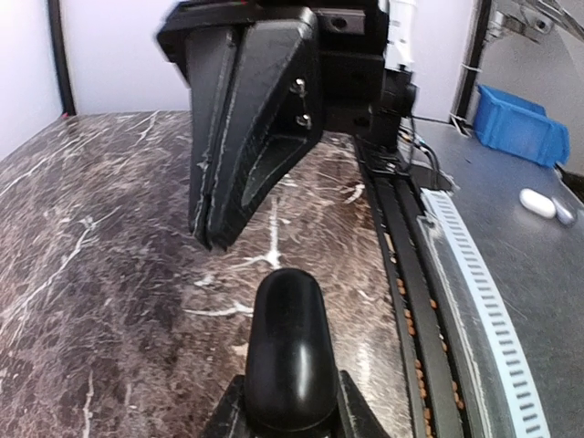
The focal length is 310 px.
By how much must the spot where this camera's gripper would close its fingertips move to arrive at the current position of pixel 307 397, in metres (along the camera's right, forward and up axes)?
(0.003, -0.026, 0.012)

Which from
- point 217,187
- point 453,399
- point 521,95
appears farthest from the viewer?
point 521,95

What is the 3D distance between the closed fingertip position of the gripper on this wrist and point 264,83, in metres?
0.099

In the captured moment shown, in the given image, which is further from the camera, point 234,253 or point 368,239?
point 368,239

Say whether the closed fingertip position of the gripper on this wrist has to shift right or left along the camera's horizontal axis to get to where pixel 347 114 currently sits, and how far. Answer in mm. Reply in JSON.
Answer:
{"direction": "right", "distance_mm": 27}

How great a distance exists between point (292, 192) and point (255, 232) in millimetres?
88

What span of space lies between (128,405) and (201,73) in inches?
8.48

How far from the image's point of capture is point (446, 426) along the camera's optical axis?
17.3 centimetres

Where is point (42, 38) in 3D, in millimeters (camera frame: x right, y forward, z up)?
(-607, 526, 454)

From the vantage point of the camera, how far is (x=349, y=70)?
0.398 ft

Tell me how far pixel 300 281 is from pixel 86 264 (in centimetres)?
27.3

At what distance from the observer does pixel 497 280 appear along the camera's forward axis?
283mm

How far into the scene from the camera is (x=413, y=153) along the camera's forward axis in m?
0.495

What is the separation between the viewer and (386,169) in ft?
1.459

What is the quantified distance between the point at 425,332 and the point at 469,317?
51mm

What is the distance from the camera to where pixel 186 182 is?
403 millimetres

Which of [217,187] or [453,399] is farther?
[453,399]

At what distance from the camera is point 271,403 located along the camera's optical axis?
0.215ft

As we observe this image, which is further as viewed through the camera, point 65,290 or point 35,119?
point 35,119

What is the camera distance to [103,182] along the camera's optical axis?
395 millimetres

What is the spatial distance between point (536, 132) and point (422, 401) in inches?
25.23

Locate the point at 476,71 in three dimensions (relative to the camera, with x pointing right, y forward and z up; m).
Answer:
(0.442, 0.570, 0.342)

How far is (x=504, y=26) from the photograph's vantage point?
484mm

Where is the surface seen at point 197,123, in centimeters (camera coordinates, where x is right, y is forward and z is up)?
(-3.0, 10.0, 3.3)

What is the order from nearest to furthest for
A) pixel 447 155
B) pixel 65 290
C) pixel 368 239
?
pixel 65 290
pixel 368 239
pixel 447 155

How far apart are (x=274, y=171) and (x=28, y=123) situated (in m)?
0.783

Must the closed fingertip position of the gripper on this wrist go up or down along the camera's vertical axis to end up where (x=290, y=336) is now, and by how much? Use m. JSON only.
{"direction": "up", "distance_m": 0.022}
